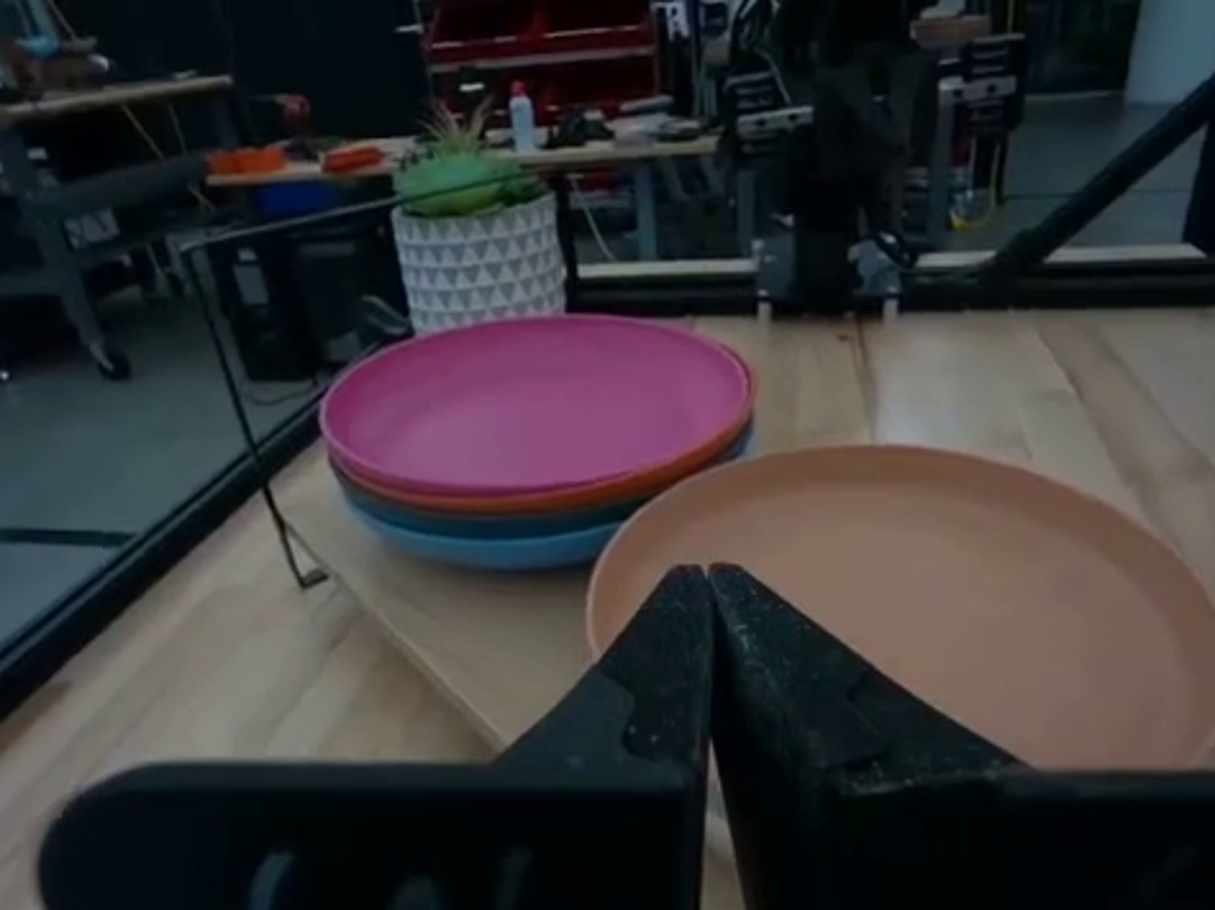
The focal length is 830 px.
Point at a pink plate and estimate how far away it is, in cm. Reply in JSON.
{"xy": [524, 406], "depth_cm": 42.2}
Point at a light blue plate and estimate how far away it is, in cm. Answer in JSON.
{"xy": [565, 549], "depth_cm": 32.2}
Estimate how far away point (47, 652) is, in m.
0.379
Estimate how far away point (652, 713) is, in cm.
6.7
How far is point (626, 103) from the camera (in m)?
3.317
